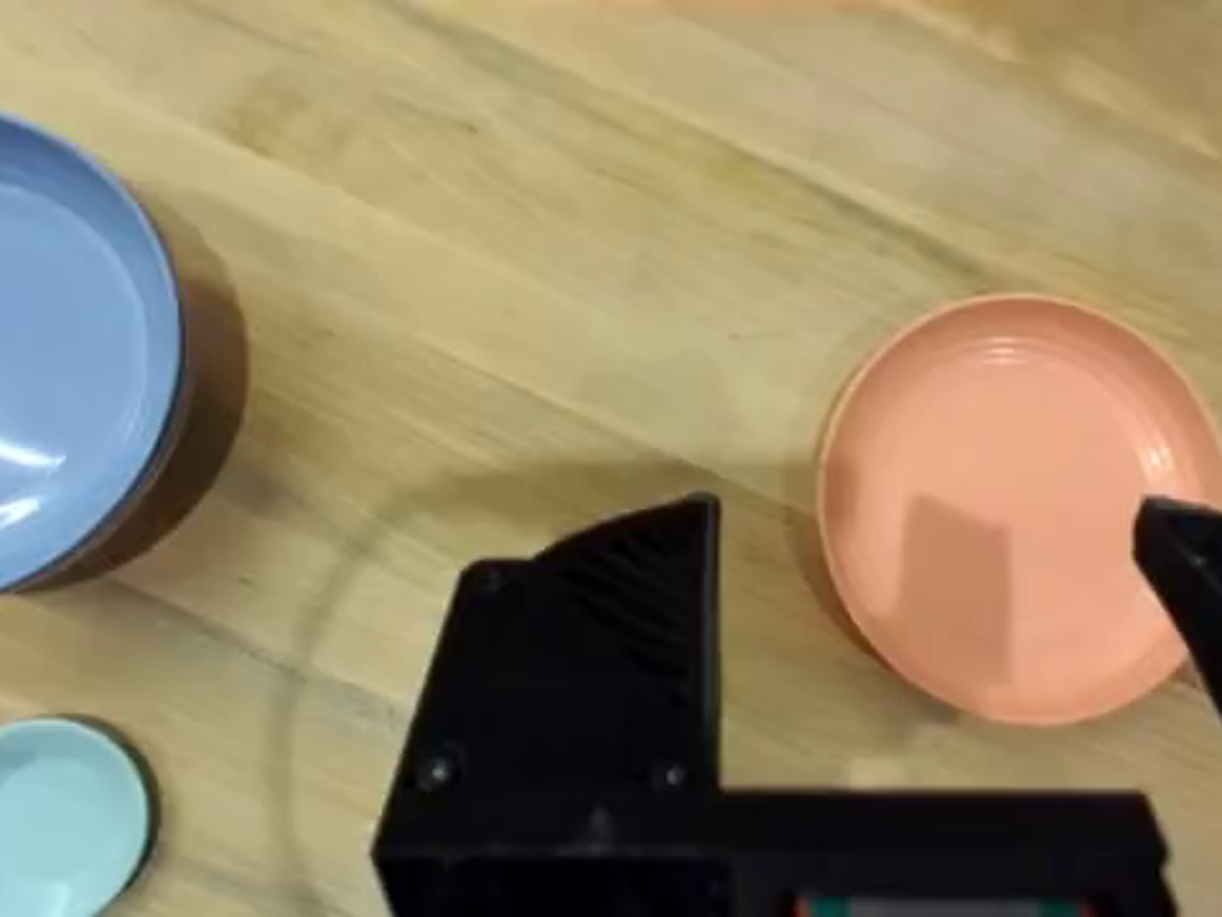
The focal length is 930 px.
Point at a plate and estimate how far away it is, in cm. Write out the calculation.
Location: (1019, 497)
Opposite edges: (954, 704), (1077, 307)
Apparent size = √((1077 − 954)² + (704 − 307)²) = 416 px
Physical size ≈ 17.7 cm
Depth = focal length × physical size / apparent size = 930 × 17.7 / 416 = 39.6 cm
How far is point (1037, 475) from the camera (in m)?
0.404
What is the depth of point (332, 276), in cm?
39.1
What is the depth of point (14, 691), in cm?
36.3
